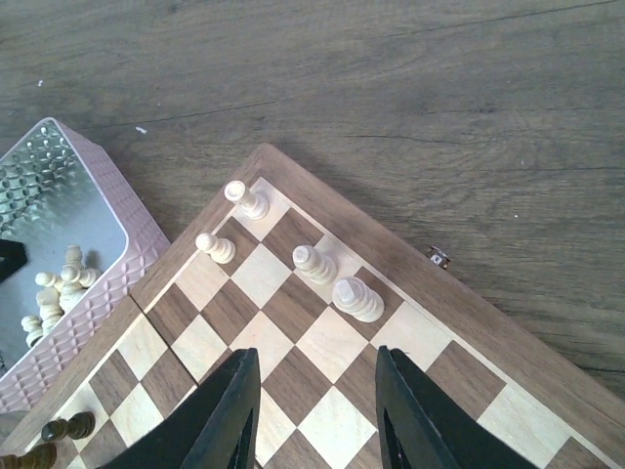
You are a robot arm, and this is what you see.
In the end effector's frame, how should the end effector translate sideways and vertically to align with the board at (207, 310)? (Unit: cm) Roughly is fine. It's 7 centimeters left and 7 centimeters down.
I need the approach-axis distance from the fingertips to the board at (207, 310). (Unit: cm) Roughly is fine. Roughly 13 centimeters ahead of the tips.
